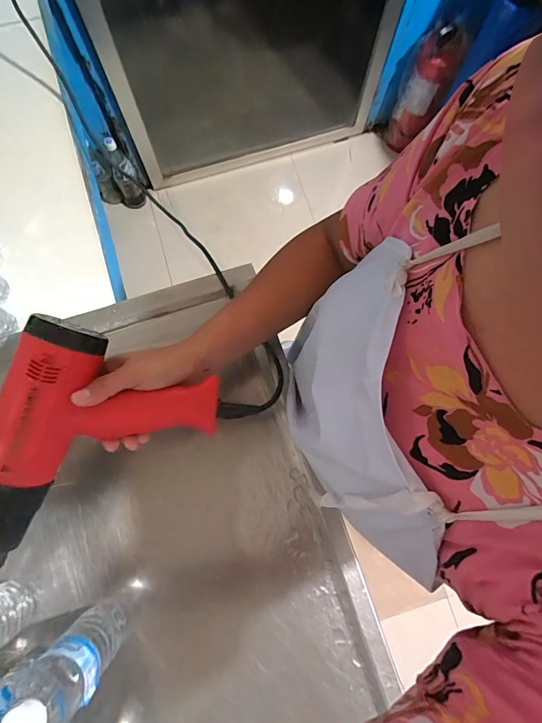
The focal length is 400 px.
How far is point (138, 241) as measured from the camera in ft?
4.840

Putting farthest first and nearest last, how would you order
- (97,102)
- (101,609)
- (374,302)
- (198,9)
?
(198,9) > (97,102) > (101,609) > (374,302)

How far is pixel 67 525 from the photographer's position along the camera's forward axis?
53.7 cm

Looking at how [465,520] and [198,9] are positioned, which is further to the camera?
[198,9]

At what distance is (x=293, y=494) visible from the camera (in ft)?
1.702

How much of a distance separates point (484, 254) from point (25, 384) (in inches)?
14.29

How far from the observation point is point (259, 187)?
1.658m

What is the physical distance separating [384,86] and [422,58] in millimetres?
144

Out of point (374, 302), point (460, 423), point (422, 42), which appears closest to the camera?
point (460, 423)

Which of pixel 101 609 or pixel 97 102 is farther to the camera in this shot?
pixel 97 102

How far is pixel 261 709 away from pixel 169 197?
1.577m

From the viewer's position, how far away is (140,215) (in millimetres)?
1558

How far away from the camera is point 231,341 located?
0.425 m

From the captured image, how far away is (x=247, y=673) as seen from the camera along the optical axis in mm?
484

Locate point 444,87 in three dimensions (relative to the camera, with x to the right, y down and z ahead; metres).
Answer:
(0.598, -0.945, 1.372)

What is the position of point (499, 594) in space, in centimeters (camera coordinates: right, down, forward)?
(11.3, 11.5, 19.7)

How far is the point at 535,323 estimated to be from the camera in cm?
20.2

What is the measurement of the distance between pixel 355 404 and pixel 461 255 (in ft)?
0.388

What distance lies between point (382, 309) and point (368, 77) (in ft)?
5.004

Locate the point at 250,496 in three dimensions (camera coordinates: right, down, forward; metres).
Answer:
(-0.027, 0.177, 0.521)

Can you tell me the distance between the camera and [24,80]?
67.9 centimetres

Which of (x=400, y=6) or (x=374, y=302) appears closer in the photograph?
(x=374, y=302)

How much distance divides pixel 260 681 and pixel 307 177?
1.704 m
